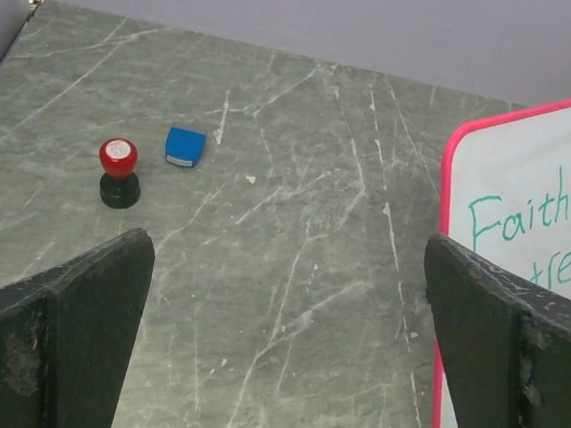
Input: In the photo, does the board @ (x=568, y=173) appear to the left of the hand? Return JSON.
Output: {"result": false}
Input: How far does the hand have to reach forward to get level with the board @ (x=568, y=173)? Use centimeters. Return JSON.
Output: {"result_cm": 18}
